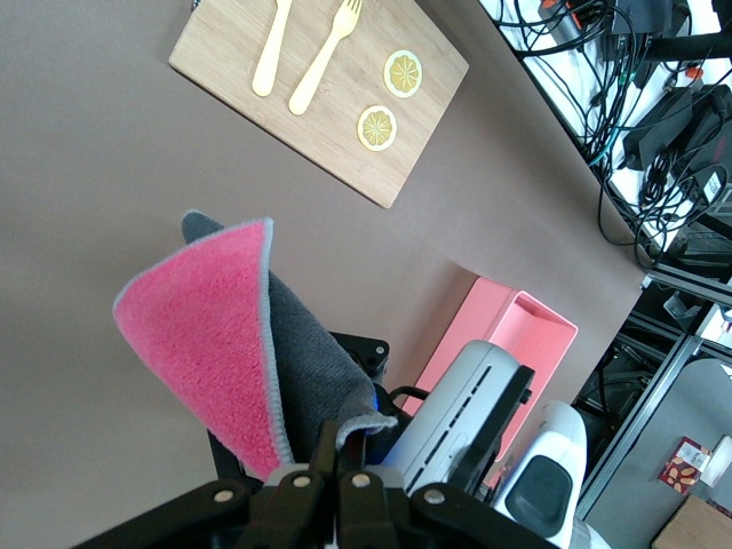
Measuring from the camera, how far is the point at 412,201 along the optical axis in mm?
699

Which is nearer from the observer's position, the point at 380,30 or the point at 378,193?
the point at 380,30

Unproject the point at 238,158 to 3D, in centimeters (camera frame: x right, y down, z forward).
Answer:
(-16.0, -14.8, 54.0)

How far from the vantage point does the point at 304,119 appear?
22.09 inches

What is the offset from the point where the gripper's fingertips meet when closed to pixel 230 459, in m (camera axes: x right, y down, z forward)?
(-0.050, 0.016, 0.027)

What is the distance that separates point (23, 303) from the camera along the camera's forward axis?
47.7cm

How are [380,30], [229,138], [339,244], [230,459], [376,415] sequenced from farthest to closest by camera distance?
[339,244] → [380,30] → [229,138] → [230,459] → [376,415]

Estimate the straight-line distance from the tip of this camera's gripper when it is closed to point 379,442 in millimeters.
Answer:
25

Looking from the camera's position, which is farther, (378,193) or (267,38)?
(378,193)

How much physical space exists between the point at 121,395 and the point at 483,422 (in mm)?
524

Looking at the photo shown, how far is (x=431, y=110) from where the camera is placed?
25.73 inches

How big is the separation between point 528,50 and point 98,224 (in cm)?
67.3

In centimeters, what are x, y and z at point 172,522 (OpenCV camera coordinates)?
(-4.4, 5.5, 9.9)

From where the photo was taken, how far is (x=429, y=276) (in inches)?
30.45

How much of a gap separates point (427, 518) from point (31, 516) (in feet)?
2.25

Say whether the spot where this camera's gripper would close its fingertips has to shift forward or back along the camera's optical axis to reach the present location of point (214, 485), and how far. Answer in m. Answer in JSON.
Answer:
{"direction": "back", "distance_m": 0.053}

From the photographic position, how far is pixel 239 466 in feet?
0.63

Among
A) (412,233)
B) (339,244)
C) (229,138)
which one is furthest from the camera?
(412,233)

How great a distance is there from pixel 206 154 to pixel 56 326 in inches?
10.23

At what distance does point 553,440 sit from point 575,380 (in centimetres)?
107.4

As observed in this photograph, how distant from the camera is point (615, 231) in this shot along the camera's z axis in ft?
3.39

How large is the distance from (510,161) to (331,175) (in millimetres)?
351

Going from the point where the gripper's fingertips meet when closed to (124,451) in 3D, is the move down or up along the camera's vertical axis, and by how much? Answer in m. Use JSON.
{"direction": "down", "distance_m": 0.170}

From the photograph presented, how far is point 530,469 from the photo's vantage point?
0.780ft

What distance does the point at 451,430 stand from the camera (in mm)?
203

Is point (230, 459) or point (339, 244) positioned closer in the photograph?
point (230, 459)

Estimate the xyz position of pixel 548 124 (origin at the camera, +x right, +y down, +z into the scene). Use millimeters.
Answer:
(322, -280, 793)
